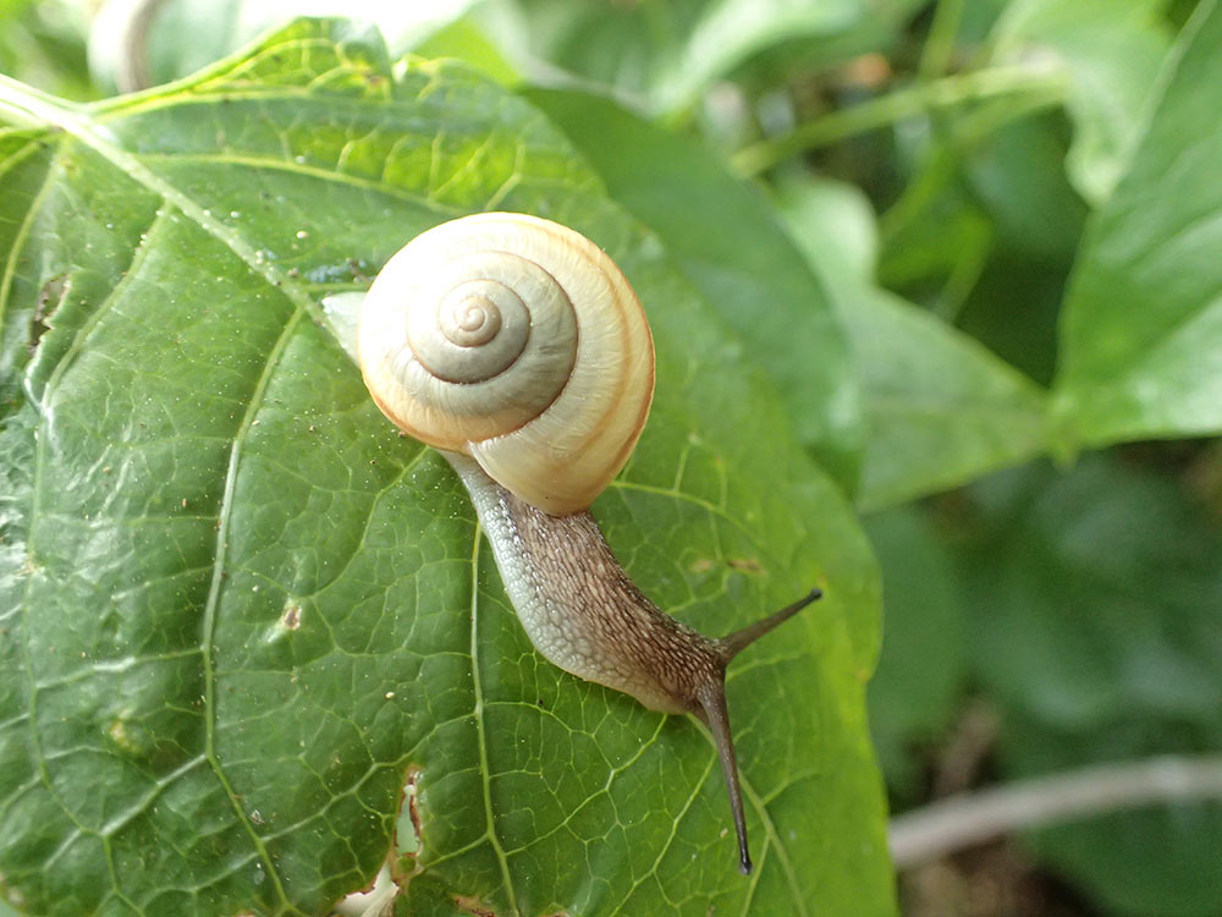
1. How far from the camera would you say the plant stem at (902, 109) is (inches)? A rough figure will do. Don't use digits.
Four inches.
